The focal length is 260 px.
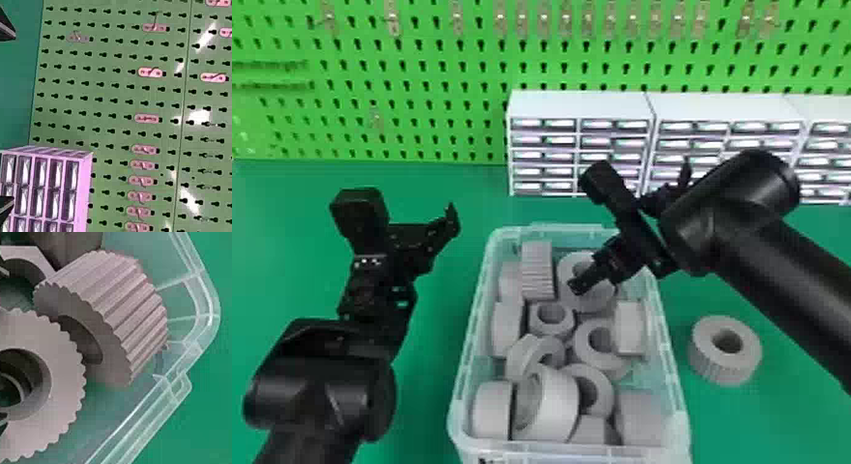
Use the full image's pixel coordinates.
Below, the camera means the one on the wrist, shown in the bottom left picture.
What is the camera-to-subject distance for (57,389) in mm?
188

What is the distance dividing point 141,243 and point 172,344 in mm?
100

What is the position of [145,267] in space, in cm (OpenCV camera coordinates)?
(2.9, -8.0, 25.6)

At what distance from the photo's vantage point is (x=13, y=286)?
0.908 ft

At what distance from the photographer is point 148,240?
9.09 inches

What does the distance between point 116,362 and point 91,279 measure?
63 mm

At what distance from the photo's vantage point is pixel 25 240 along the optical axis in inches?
10.91

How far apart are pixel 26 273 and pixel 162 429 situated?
278mm

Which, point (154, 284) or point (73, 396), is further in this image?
point (154, 284)

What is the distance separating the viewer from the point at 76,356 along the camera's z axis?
0.638ft

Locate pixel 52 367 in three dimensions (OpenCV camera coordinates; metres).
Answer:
(-0.046, 0.014, 0.187)

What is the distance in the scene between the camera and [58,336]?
0.618 ft

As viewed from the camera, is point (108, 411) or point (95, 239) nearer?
point (108, 411)

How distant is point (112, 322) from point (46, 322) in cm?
4.9

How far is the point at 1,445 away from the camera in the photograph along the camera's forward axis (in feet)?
0.526

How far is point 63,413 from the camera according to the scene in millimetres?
190

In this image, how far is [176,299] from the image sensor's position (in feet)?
0.813

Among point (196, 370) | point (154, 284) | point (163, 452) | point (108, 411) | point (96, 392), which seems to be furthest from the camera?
point (196, 370)

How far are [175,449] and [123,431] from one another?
0.240 meters

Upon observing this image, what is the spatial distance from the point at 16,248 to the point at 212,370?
0.346 metres

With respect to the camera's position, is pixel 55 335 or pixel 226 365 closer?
pixel 55 335

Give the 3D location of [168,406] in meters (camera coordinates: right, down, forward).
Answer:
(0.042, 0.047, 0.203)

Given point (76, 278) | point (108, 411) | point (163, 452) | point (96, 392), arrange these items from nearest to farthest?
point (76, 278), point (108, 411), point (96, 392), point (163, 452)
